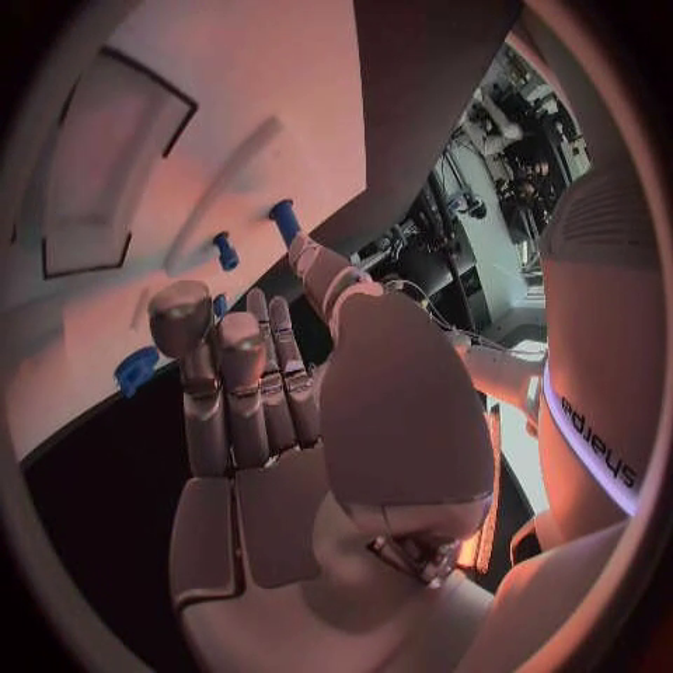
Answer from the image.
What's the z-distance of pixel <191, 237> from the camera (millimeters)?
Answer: ~93 millimeters.
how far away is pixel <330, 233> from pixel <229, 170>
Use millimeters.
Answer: ~231 millimeters.
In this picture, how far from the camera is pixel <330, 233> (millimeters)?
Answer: ~291 millimeters.
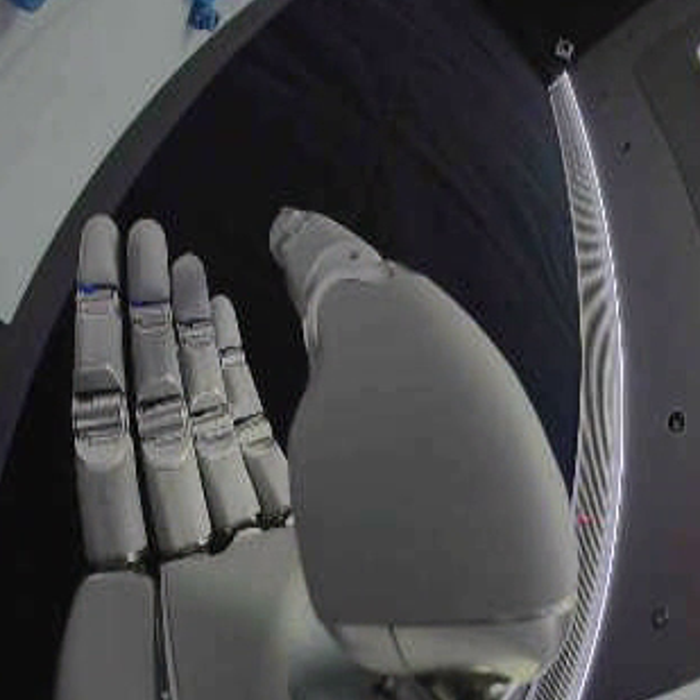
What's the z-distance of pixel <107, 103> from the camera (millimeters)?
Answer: ~134 millimeters.
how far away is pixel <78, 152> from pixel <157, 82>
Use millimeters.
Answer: ~90 millimeters.
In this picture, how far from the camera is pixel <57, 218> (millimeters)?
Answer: ~132 millimeters.
